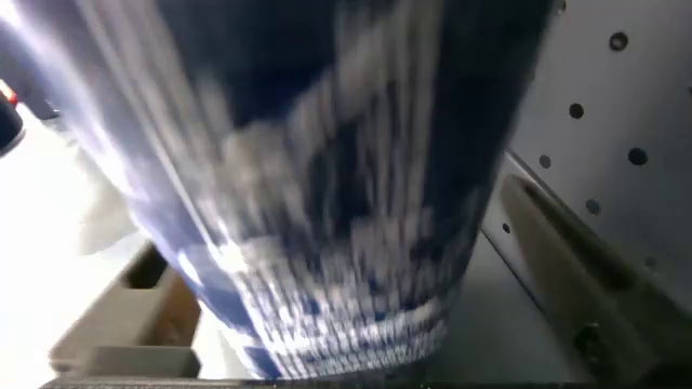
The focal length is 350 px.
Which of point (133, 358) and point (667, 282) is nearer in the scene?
point (133, 358)

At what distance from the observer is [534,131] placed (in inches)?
5.52

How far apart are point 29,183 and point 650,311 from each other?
34.3 centimetres

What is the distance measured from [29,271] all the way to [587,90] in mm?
296

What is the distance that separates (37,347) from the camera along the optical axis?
182 millimetres

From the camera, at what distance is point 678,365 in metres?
0.061

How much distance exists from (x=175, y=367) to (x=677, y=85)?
5.38 inches

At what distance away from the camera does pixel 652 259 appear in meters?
0.114

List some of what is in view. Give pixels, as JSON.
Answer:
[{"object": "can", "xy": [323, 195]}]

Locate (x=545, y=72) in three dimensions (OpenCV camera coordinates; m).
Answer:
(0.073, -0.043, 0.125)

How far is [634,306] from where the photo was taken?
7.1 cm

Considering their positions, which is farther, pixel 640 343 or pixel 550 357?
pixel 550 357

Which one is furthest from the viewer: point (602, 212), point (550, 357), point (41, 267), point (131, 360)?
point (41, 267)

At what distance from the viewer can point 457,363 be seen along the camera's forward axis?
170 mm

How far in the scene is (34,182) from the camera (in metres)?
0.252

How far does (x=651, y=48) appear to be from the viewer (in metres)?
0.093

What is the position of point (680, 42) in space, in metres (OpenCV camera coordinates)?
(0.085, -0.038, 0.087)
